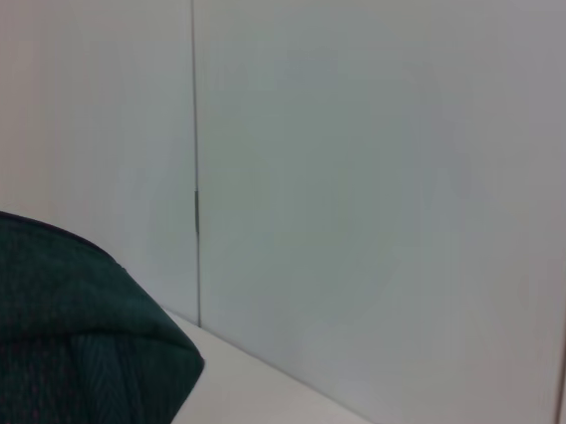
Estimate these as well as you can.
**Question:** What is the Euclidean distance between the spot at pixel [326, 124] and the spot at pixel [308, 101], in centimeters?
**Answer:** 2.5 cm

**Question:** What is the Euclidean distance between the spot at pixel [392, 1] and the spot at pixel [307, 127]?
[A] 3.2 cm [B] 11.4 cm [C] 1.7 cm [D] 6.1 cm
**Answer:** [B] 11.4 cm

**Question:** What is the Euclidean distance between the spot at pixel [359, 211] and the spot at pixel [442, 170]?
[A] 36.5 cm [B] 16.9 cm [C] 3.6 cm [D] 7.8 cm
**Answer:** [D] 7.8 cm

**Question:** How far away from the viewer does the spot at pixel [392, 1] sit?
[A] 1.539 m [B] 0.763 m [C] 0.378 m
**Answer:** [C] 0.378 m

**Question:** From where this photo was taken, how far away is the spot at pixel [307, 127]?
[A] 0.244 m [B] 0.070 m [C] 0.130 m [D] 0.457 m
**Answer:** [D] 0.457 m

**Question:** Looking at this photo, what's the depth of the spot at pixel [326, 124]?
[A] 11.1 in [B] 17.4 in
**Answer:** [B] 17.4 in

